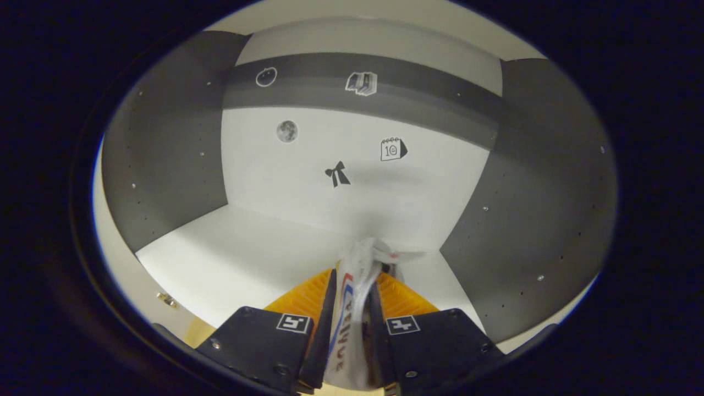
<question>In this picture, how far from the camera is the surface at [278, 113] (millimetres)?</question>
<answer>about 233 mm</answer>
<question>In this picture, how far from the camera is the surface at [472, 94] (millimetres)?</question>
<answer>about 175 mm</answer>
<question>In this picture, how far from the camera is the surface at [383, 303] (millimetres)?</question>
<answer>about 88 mm</answer>
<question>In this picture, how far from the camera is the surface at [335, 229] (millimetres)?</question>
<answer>about 337 mm</answer>
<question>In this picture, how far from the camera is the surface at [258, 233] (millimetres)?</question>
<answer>about 270 mm</answer>
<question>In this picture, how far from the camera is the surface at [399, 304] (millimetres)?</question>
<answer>about 86 mm</answer>
